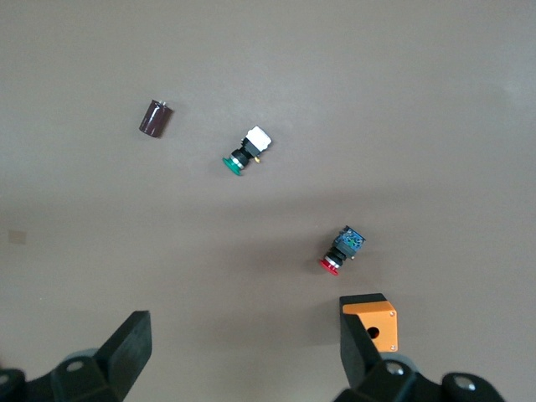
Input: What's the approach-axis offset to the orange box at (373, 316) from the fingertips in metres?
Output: 0.320
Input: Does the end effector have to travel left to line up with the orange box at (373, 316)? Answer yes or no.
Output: No
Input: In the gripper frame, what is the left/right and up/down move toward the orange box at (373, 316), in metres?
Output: right: 0.174, down: 0.157
